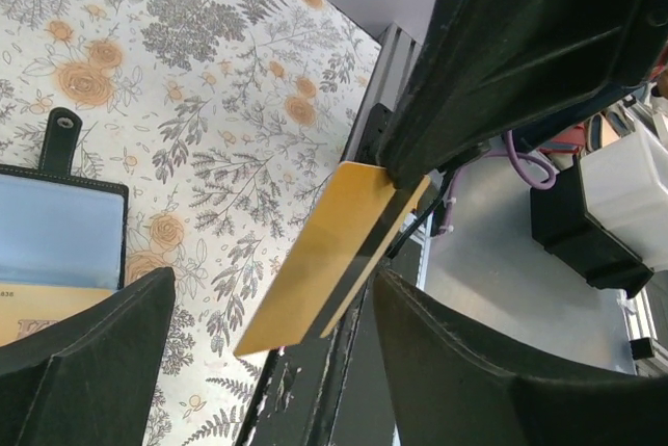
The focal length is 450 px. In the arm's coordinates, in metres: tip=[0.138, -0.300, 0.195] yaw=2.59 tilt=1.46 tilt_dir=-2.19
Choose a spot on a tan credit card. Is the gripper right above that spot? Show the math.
Tan credit card: pixel (353, 224)
Spot straight below the gripper: (274, 274)
Error right in the image ≈ 0.021 m
Error up in the image ≈ 0.016 m
Image right, in the arm's axes = (cos(yaw), sin(yaw)) = (cos(2.59), sin(2.59)) = (-0.852, 0.524)
Image up, in the arm's axes = (-sin(yaw), cos(yaw)) = (-0.524, -0.852)
Move = error right × image right + error up × image up = 0.021 × (-0.852, 0.524) + 0.016 × (-0.524, -0.852) = (-0.026, -0.003) m
New position = tip + move = (0.138, -0.300) + (-0.026, -0.003) = (0.112, -0.303) m
Length of the move = √((-0.026)² + (-0.003)²) = 0.026 m
Lined up (within 0.02 m)? 0.026 ≥ 0.02, so no
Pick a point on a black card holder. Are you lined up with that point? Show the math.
Black card holder: pixel (37, 223)
Spot straight below the gripper: (274, 274)
Error right in the image ≈ -0.083 m
Error up in the image ≈ 0.087 m
Image right, in the arm's axes = (cos(yaw), sin(yaw)) = (cos(2.59), sin(2.59)) = (-0.852, 0.524)
Image up, in the arm's axes = (-sin(yaw), cos(yaw)) = (-0.524, -0.852)
Move = error right × image right + error up × image up = -0.083 × (-0.852, 0.524) + 0.087 × (-0.524, -0.852) = (0.025, -0.118) m
New position = tip + move = (0.138, -0.300) + (0.025, -0.118) = (0.163, -0.418) m
Length of the move = √(0.025² + (-0.118)²) = 0.121 m
Lined up (within 0.02 m)? 0.121 ≥ 0.02, so no
